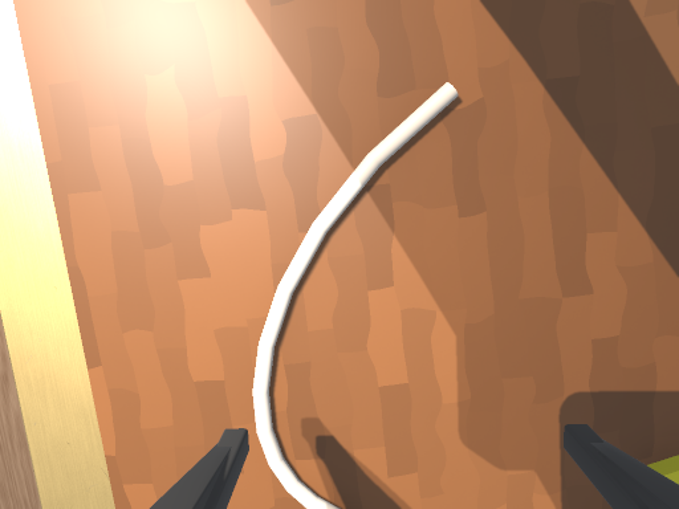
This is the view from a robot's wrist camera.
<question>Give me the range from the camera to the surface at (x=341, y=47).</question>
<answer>about 15.9cm</answer>
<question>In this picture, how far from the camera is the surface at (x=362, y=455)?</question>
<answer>about 18.0cm</answer>
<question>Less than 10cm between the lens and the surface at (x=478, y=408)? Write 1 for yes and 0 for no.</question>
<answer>0</answer>
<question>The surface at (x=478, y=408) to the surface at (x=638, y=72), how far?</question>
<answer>about 12.9cm</answer>
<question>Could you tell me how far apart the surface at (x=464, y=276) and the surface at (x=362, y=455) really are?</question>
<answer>about 7.8cm</answer>
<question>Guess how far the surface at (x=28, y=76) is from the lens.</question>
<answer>about 16.2cm</answer>
